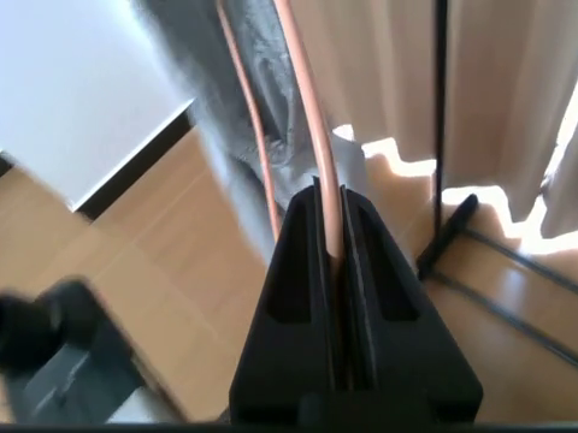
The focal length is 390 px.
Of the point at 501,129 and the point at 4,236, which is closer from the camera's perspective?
the point at 501,129

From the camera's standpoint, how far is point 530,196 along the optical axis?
2.996 feet

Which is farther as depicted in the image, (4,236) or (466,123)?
(4,236)

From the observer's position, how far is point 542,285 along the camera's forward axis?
0.863 meters

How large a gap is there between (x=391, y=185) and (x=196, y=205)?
721mm

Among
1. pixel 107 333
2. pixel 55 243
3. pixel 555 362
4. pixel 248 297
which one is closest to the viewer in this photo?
pixel 107 333

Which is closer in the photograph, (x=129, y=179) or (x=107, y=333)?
(x=107, y=333)

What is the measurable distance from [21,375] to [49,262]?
1340 mm

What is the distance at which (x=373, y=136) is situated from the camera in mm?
1232

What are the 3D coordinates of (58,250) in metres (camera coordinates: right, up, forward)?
(-0.943, -0.141, 1.617)

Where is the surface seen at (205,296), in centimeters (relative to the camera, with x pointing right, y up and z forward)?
(-26.6, -25.7, 125.9)

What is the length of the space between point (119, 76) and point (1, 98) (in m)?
0.387

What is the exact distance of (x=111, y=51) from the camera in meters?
1.419

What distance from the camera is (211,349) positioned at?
3.790ft

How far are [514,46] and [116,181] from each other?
1.489m

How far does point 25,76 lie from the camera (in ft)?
4.191

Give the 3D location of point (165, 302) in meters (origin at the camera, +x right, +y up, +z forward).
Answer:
(-0.407, -0.286, 1.303)

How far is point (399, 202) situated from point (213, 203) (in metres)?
0.671

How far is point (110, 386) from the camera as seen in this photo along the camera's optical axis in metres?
0.411

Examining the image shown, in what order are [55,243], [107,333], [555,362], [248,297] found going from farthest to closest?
[55,243]
[248,297]
[555,362]
[107,333]

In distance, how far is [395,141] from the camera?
3.680ft

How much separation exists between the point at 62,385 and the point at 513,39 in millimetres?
815

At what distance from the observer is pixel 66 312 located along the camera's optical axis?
471 millimetres
